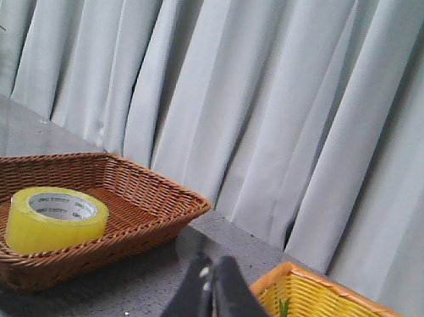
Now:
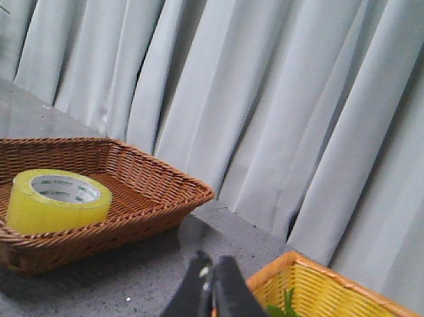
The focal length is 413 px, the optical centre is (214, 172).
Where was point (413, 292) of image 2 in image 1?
[409, 298]
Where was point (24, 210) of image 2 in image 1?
[22, 228]
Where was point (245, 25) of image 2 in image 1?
[237, 38]
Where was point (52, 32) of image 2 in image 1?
[47, 48]
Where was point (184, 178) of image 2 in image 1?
[180, 191]
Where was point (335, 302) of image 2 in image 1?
[331, 311]
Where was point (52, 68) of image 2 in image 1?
[49, 83]
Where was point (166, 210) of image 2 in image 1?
[162, 223]
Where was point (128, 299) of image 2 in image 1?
[126, 313]
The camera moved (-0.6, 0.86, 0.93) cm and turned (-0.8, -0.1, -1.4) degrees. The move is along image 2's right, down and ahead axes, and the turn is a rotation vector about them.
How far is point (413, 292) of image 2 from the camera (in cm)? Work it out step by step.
Match in image 1: (409, 298)
Lens distortion: small
Corrected for the turn = (409, 298) rotated by (0.8, 0.1, 1.4) degrees = (406, 297)
Shift in x = 406 - 413 = -7 px, too small to triangulate
Estimated depth ~ 61.9 cm
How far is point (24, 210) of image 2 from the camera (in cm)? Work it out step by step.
Match in image 1: (22, 228)
Lens distortion: small
Corrected for the turn = (22, 228) rotated by (0.8, 0.1, 1.4) degrees = (22, 217)
Shift in y = 217 - 210 = 7 px, too small to triangulate
Estimated depth ~ 44.1 cm
